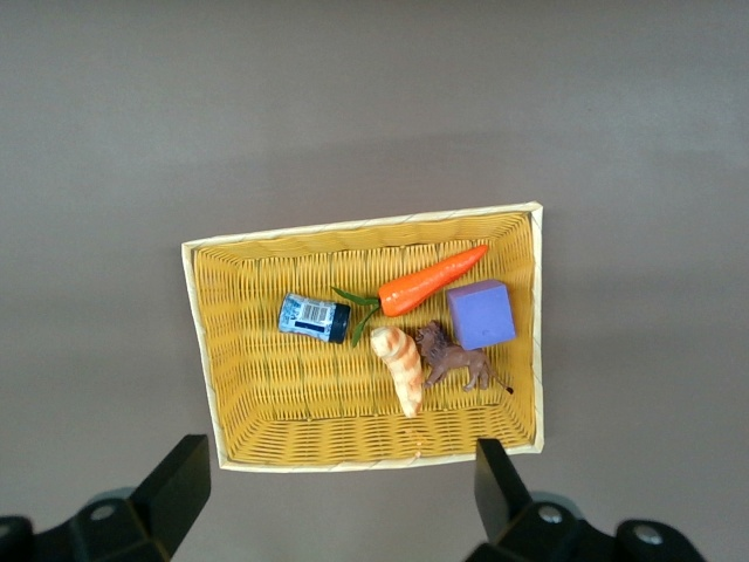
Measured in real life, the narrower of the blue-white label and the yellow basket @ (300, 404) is the blue-white label.
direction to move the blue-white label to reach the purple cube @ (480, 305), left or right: right
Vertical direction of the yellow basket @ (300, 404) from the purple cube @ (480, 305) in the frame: down
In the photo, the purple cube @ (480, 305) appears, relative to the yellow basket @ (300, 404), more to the right.
